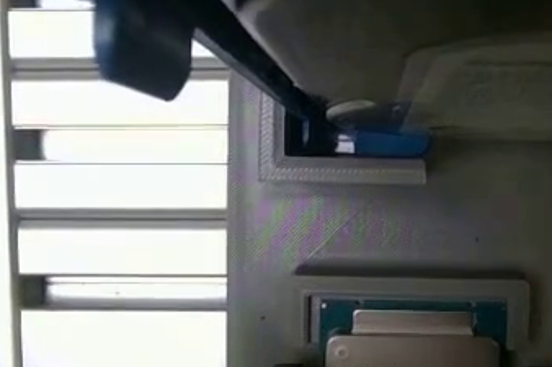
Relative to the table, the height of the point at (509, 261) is 0.0 cm.
